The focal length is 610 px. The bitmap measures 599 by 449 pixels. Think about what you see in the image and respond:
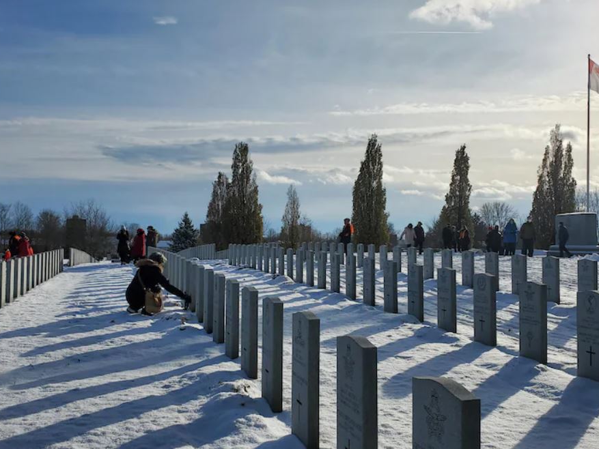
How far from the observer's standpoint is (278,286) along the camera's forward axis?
1577 cm

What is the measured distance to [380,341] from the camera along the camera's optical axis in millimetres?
8719

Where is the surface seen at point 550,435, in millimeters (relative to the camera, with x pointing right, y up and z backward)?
(2180, -1834, -5186)

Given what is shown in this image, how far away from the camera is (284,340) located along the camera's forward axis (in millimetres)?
8856

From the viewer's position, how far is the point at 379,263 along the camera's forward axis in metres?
22.6

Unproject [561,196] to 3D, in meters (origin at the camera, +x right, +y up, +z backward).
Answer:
(19.94, 2.10, -45.41)

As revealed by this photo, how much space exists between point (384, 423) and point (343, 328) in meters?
4.41

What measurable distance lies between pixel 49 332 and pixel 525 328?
22.5 ft

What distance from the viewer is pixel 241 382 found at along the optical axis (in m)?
6.27

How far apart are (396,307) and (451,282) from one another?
2113 millimetres

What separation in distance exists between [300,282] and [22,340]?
8.66 meters

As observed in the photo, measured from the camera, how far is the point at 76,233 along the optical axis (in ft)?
251

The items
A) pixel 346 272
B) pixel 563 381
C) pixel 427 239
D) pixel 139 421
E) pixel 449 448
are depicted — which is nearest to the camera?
pixel 449 448

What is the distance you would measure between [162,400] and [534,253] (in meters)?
30.1

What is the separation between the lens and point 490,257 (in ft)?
50.6

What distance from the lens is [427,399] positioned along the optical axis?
329 cm

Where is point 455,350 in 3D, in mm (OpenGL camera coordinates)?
(2150, -1733, -8258)

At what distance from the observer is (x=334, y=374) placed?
6891mm

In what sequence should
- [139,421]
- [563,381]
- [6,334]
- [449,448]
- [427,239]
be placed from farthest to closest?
1. [427,239]
2. [6,334]
3. [563,381]
4. [139,421]
5. [449,448]

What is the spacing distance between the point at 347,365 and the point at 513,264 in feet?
36.5

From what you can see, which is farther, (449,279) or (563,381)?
(449,279)

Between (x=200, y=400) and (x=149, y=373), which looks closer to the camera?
(x=200, y=400)

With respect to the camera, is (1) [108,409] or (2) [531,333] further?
(2) [531,333]
